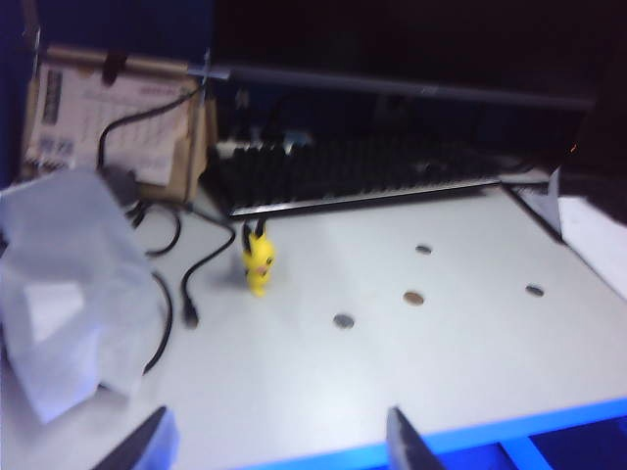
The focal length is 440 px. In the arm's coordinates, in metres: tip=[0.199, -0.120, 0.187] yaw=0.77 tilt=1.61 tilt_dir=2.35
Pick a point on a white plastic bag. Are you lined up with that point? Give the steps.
White plastic bag: at (59, 295)
Going straight down, the gripper lands: below the picture
Error right in the picture ~ -0.177 m
Error up in the picture ~ 0.209 m
Picture right, in the arm's axes = (cos(yaw), sin(yaw)) = (cos(0.77), sin(0.77)) = (0.718, 0.696)
Picture up, in the arm's axes = (-sin(yaw), cos(yaw)) = (-0.696, 0.718)
Move = error right * picture right + error up * picture up = -0.177 * (0.718, 0.696) + 0.209 * (-0.696, 0.718) = (-0.273, 0.027) m
Target = tip + move = (0.199, -0.120) + (-0.273, 0.027) = (-0.074, -0.093) m
Length of the move = sqrt((-0.273)**2 + 0.027**2) = 0.274 m
Lined up (within 0.02 m)? 0.274 >= 0.02, so no
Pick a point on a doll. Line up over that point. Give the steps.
Doll: at (257, 262)
Going straight down, the gripper lands: below the picture
Error right in the picture ~ -0.039 m
Error up in the picture ~ 0.272 m
Picture right, in the arm's axes = (cos(yaw), sin(yaw)) = (cos(0.77), sin(0.77)) = (0.718, 0.696)
Picture up, in the arm's axes = (-sin(yaw), cos(yaw)) = (-0.696, 0.718)
Move = error right * picture right + error up * picture up = -0.039 * (0.718, 0.696) + 0.272 * (-0.696, 0.718) = (-0.217, 0.168) m
Target = tip + move = (0.199, -0.120) + (-0.217, 0.168) = (-0.018, 0.048) m
Length of the move = sqrt((-0.217)**2 + 0.168**2) = 0.274 m
Lined up to begin with (within 0.02 m)? 0.274 >= 0.02, so no
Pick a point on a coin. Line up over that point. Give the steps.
Coin: at (413, 299)
Going straight down, the gripper lands: below the picture
Error right in the picture ~ 0.114 m
Error up in the picture ~ 0.298 m
Picture right, in the arm's axes = (cos(yaw), sin(yaw)) = (cos(0.77), sin(0.77)) = (0.718, 0.696)
Picture up, in the arm's axes = (-sin(yaw), cos(yaw)) = (-0.696, 0.718)
Move = error right * picture right + error up * picture up = 0.114 * (0.718, 0.696) + 0.298 * (-0.696, 0.718) = (-0.126, 0.293) m
Target = tip + move = (0.199, -0.120) + (-0.126, 0.293) = (0.073, 0.173) m
Length of the move = sqrt((-0.126)**2 + 0.293**2) = 0.319 m
Lined up to begin with (within 0.02 m)? 0.319 >= 0.02, so no
